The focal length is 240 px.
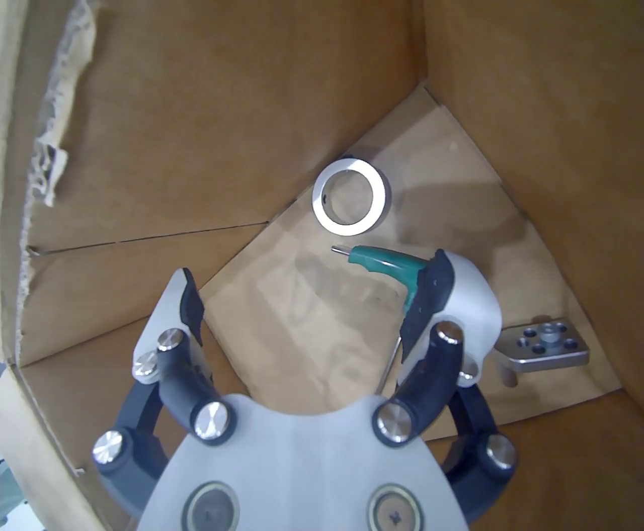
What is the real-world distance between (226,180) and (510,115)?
0.12 meters

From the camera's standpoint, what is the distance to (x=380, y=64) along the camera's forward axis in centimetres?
10.3

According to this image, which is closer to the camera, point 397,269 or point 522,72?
point 522,72

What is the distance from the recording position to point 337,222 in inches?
6.82

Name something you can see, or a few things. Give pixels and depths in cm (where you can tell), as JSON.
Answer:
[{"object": "green-handled hex key", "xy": [388, 264], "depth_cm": 15.6}, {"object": "silver metal ring", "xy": [350, 196]}, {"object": "small metal flange plate", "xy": [545, 347], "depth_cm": 12.4}]

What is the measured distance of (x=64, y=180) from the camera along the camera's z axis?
0.07 metres

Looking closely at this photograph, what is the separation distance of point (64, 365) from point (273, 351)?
0.17 metres

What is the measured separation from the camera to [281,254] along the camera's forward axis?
8.46 inches

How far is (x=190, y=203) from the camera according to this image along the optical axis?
11.5 cm

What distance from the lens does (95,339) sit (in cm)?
19.1

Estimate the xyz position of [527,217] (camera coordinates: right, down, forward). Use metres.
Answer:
(0.123, -0.021, 0.132)

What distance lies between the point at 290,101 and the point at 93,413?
0.25 metres

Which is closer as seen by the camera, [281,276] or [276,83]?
[276,83]

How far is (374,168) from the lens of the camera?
15.3 centimetres

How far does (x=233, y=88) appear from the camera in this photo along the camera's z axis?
73 millimetres

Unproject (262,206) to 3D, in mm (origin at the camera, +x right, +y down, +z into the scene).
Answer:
(-38, -34, 171)

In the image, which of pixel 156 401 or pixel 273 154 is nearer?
pixel 156 401

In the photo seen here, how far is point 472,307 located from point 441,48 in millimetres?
104
